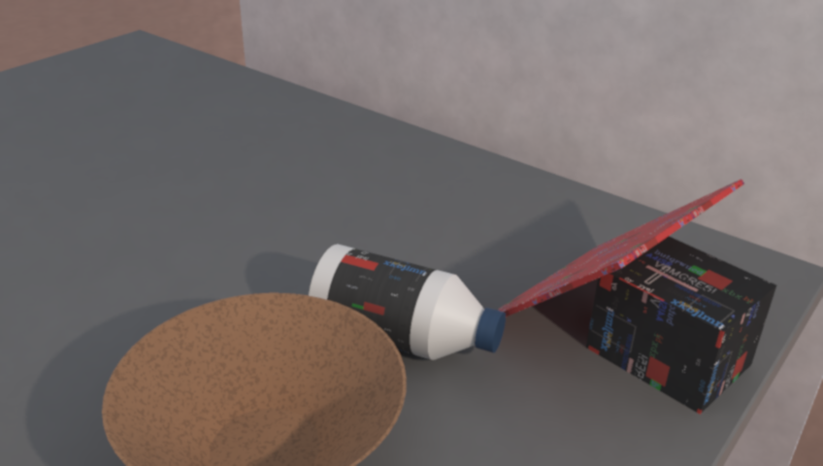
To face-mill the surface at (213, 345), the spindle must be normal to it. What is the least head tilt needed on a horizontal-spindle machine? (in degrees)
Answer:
43°
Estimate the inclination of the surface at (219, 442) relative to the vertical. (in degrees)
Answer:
90°
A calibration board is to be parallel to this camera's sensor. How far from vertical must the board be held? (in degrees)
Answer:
33°
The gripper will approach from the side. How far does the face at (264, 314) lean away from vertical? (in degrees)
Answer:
42°
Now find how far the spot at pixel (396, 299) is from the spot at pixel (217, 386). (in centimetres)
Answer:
13.4 centimeters
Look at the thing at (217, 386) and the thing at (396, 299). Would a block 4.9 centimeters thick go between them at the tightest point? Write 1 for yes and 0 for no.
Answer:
0
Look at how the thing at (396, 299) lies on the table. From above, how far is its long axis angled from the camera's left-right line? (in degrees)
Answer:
23°
